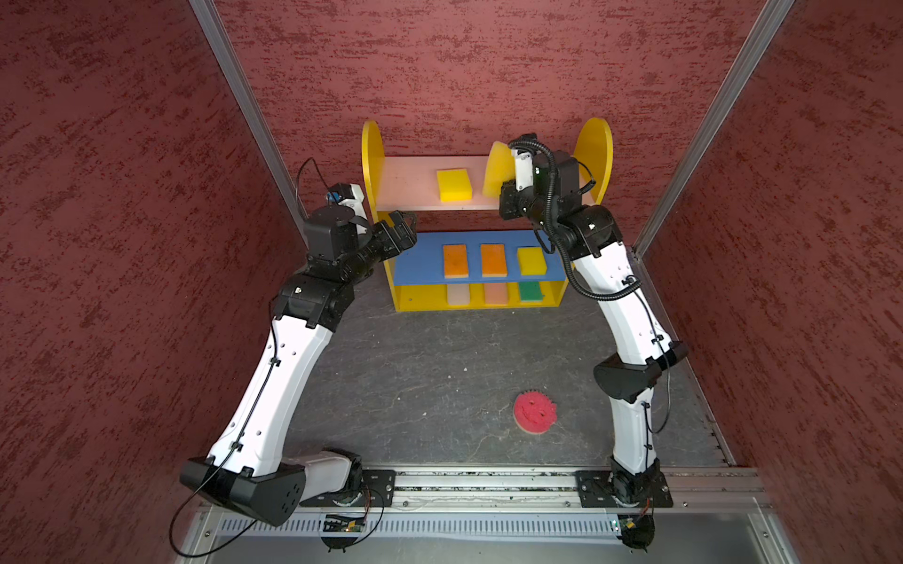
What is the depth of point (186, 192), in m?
0.694
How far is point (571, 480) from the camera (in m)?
0.780
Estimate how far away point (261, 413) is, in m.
0.395
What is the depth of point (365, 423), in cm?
84.4
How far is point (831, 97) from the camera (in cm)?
62.7
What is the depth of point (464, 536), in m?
0.705
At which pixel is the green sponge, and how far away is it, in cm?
(530, 290), 107.9 cm
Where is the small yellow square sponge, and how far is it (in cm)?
(533, 263), 96.2 cm
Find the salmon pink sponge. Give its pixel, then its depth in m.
(495, 293), 1.059 m
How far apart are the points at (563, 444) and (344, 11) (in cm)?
109.3
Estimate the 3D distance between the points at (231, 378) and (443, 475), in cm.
56.0
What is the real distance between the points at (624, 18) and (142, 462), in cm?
128.3
